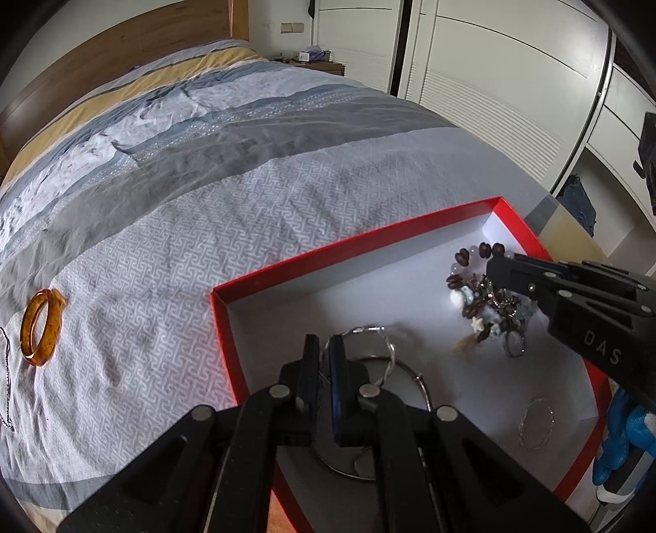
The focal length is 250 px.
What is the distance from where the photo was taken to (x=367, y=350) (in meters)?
0.128

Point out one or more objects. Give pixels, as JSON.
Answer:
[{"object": "translucent amber bangle", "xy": [41, 326]}, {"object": "small thin silver ring-shaped bangle", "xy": [535, 427]}, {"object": "plain silver hoop", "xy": [422, 383]}, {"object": "thin twisted silver bangle", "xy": [390, 349]}]

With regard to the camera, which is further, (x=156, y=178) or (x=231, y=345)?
(x=156, y=178)

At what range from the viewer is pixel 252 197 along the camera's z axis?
0.182m

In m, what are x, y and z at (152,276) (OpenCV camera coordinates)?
(-0.116, 0.000, 0.142)

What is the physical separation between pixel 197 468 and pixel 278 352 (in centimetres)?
8.4

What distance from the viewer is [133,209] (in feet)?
0.587

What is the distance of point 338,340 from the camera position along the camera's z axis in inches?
4.45

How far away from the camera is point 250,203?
17.9 cm

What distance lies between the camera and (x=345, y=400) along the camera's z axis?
73 millimetres

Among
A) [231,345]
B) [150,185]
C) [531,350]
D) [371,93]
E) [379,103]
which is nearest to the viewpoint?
[231,345]

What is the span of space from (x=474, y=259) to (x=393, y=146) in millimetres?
161

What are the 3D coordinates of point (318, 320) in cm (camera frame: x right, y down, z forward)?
(-0.3, 2.4, 13.5)

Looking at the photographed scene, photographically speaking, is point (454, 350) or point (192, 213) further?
point (192, 213)

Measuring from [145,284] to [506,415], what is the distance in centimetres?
24.7

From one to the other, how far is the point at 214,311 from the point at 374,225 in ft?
0.404

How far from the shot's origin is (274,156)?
219mm

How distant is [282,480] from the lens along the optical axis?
0.074 m
